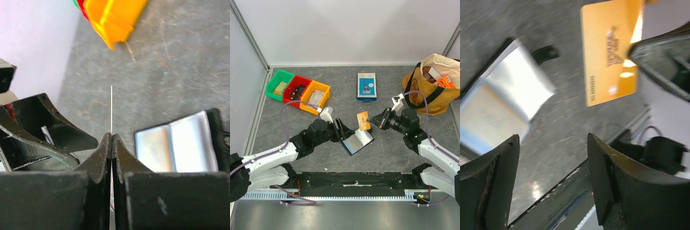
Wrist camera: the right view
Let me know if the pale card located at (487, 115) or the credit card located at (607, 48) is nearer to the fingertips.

credit card

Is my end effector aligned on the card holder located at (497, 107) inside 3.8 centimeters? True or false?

False.

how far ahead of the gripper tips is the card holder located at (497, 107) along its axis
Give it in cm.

8.1

